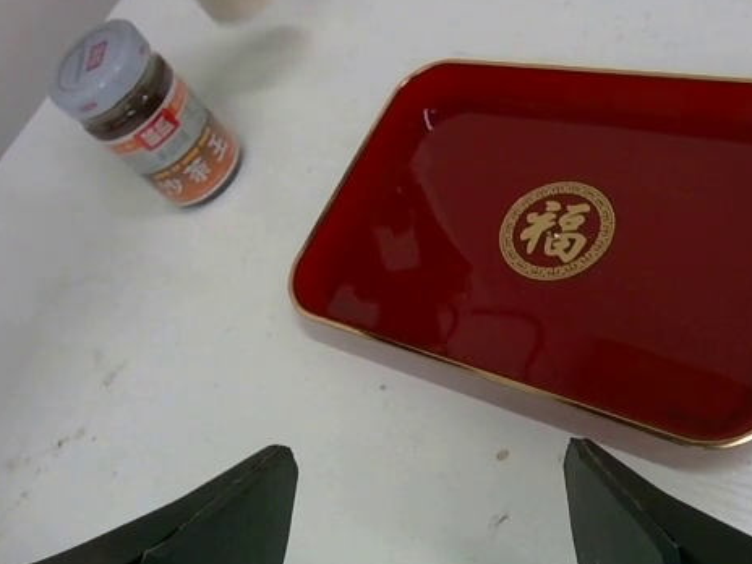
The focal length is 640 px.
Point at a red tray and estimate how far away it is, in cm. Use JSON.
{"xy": [611, 242], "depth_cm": 29.1}
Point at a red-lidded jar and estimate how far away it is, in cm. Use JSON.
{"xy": [114, 85], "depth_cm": 33.2}
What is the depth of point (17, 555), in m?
0.348
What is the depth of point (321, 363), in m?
0.326
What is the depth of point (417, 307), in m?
0.316
